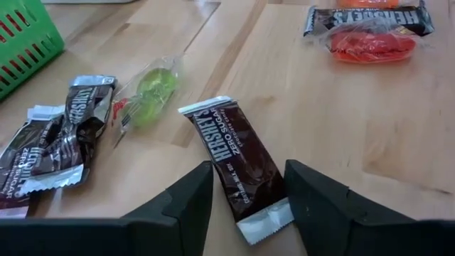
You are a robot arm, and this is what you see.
- Suppose you stand behind the camera facing the same way. Which shoulder, left or right, is the chocolate bar at x=411, y=17 farther from?
= left
- If this photo were flipped upside down, would the dark brown candy bar at x=249, y=173 appear above the chocolate bar at x=411, y=17?
= yes
- Which object has less sideways clearance from the picture's right border, the dark brown candy bar at x=249, y=173 or the chocolate bar at x=411, y=17?
= the chocolate bar
- After rotating the image 180 degrees, would the chocolate bar at x=411, y=17 be shown higher than the dark brown candy bar at x=249, y=173?
= no
